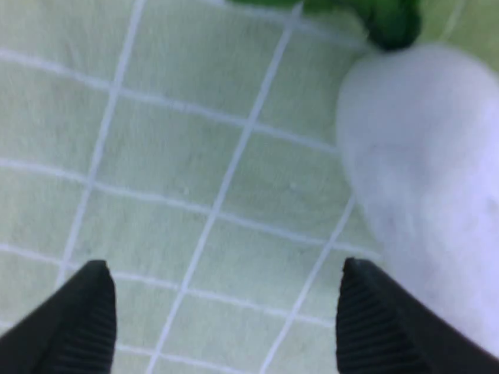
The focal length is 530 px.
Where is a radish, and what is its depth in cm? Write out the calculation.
Pixel: (441, 166)
Opposite edges: (342, 158), (486, 66)
Size in pixels = sqrt((486 - 342)^2 + (158 - 66)^2) = 171 px
Physical size: about 4.8 cm
Distance = focal length * physical size / size in pixels = 530 * 4.8 / 171 = 14.9 cm
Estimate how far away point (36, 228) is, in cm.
20.3
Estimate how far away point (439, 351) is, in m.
0.08
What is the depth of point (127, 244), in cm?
20.7
